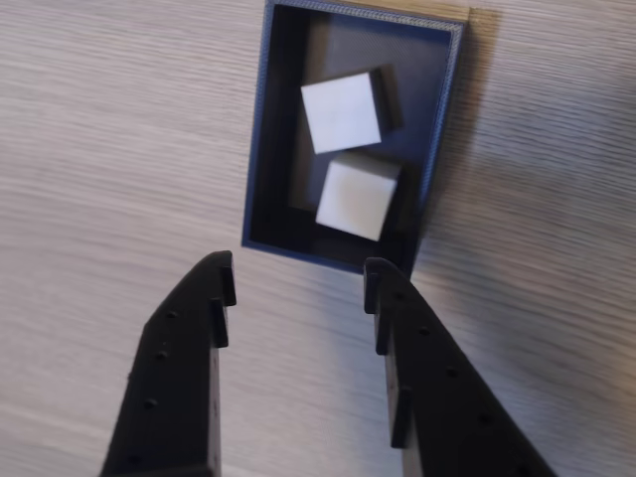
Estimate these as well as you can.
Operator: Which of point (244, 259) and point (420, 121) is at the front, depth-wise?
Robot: point (420, 121)
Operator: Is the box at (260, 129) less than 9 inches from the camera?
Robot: Yes
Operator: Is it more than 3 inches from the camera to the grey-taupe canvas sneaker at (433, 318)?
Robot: Grey-taupe canvas sneaker not visible
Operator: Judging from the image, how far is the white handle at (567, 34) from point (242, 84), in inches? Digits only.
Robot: No white handle in view
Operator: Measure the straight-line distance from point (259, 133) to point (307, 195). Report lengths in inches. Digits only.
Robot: 1.6
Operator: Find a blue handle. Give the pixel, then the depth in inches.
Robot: Not in this picture
